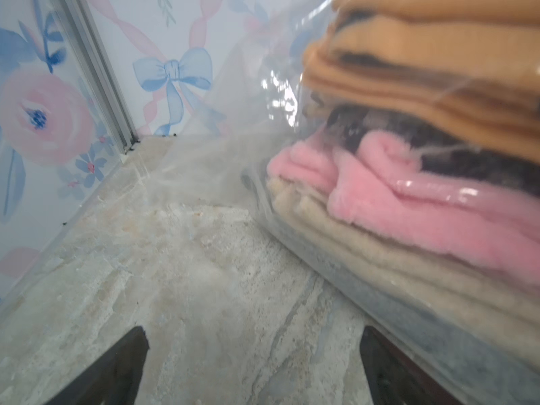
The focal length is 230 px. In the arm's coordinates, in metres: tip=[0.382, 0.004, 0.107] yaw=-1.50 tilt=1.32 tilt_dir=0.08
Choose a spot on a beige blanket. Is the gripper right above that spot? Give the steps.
Beige blanket: pixel (373, 259)
Going straight down, the gripper lands at: (261, 391)
Offset right in the picture ≈ 0.071 m
Offset up in the picture ≈ 0.046 m
Picture right, in the arm's axes = (cos(yaw), sin(yaw)) = (cos(-1.50), sin(-1.50)) = (0.071, -0.997)
Picture up, in the arm's axes = (-sin(yaw), cos(yaw)) = (0.997, 0.071)
Move = offset right × picture right + offset up × picture up = 0.071 × (0.071, -0.997) + 0.046 × (0.997, 0.071) = (0.051, -0.068) m
Target = tip + move = (0.382, 0.004) + (0.051, -0.068) = (0.433, -0.064) m
Length of the move = √(0.051² + (-0.068)²) = 0.085 m
Lined up (within 0.02 m)? 0.085 ≥ 0.02, so no
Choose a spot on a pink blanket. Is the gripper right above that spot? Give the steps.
Pink blanket: pixel (443, 216)
Going straight down, the gripper lands at: (261, 391)
Offset right in the picture ≈ 0.099 m
Offset up in the picture ≈ 0.046 m
Picture right, in the arm's axes = (cos(yaw), sin(yaw)) = (cos(-1.50), sin(-1.50)) = (0.071, -0.997)
Picture up, in the arm's axes = (-sin(yaw), cos(yaw)) = (0.997, 0.071)
Move = offset right × picture right + offset up × picture up = 0.099 × (0.071, -0.997) + 0.046 × (0.997, 0.071) = (0.053, -0.095) m
Target = tip + move = (0.382, 0.004) + (0.053, -0.095) = (0.435, -0.091) m
Length of the move = √(0.053² + (-0.095)²) = 0.109 m
Lined up (within 0.02 m)? 0.109 ≥ 0.02, so no
